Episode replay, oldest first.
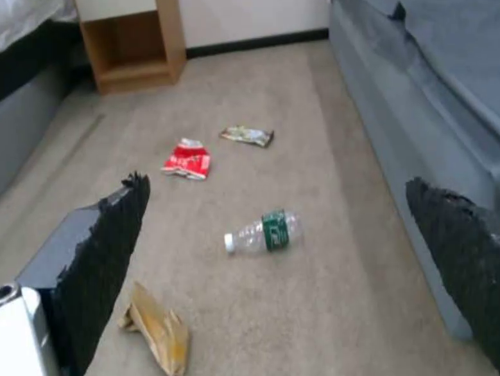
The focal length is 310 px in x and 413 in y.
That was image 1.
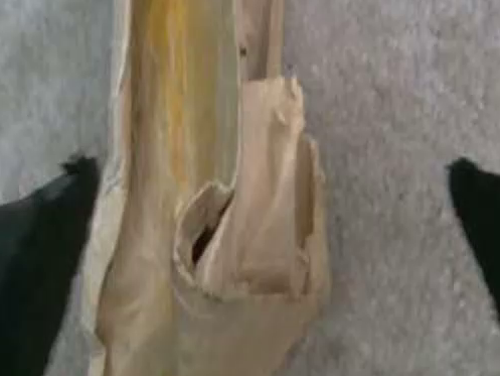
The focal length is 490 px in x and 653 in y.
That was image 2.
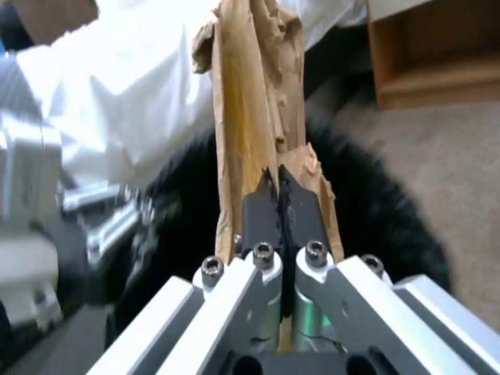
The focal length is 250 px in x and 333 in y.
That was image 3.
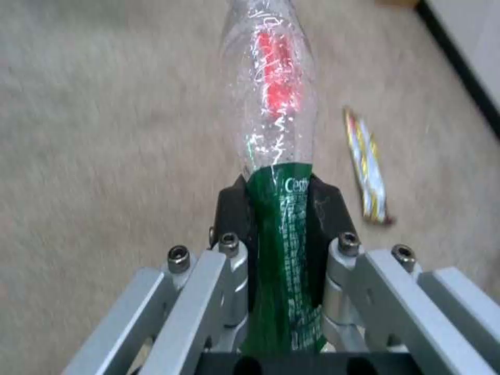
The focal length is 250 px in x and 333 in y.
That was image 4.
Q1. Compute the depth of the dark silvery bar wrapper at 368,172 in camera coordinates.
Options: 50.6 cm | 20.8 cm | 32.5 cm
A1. 50.6 cm

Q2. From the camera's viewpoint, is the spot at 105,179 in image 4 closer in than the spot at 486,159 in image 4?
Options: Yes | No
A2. Yes

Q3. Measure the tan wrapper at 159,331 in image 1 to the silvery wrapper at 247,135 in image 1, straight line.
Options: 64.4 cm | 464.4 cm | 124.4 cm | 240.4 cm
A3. 64.4 cm

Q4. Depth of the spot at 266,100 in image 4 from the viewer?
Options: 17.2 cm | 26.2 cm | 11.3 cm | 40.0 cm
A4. 11.3 cm

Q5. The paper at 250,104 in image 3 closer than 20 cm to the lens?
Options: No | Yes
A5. Yes

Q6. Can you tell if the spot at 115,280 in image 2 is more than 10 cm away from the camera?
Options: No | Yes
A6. Yes

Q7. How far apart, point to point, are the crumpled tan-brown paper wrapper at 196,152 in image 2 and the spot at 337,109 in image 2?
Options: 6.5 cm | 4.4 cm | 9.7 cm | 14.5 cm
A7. 6.5 cm

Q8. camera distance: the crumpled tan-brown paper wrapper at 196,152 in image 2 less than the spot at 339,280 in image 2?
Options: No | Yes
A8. Yes

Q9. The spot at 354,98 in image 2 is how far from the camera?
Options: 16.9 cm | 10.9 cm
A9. 16.9 cm

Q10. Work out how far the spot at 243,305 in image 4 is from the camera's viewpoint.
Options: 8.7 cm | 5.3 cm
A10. 8.7 cm

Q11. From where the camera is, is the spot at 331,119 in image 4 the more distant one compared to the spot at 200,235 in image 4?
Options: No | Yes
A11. Yes

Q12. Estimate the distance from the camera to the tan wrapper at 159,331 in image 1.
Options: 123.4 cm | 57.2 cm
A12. 57.2 cm

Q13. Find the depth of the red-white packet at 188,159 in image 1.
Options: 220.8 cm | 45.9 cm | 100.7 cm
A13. 100.7 cm

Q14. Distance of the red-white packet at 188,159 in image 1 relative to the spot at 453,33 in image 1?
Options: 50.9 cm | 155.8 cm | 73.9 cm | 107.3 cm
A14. 73.9 cm

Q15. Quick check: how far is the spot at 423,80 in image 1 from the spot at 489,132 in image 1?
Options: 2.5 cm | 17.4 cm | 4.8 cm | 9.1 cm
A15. 17.4 cm

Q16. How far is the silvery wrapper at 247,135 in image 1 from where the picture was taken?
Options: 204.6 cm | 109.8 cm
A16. 109.8 cm

